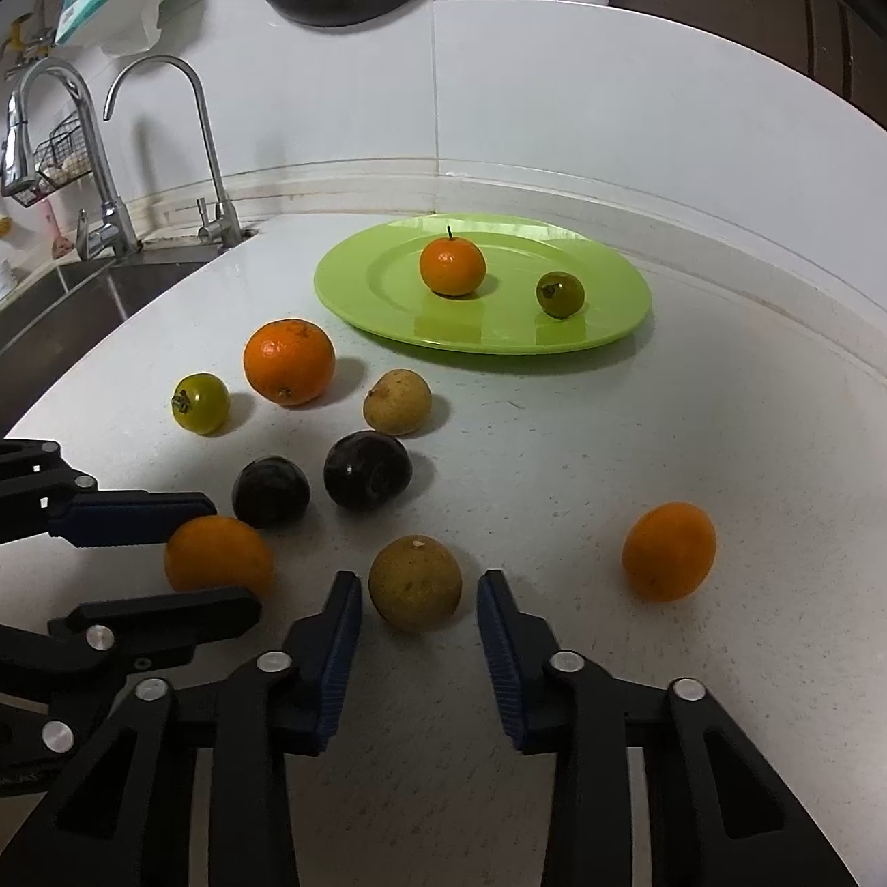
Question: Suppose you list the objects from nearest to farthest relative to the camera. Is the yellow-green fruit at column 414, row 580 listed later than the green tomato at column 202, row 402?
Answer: No.

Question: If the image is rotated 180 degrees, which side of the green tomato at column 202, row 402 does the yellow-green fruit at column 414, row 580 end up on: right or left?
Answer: Left.

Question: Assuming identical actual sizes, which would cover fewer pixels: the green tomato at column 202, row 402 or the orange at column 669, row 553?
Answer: The green tomato.

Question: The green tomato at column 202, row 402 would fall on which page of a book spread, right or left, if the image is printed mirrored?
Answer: Right.

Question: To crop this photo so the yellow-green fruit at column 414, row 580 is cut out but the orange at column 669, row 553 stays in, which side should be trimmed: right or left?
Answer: Left.

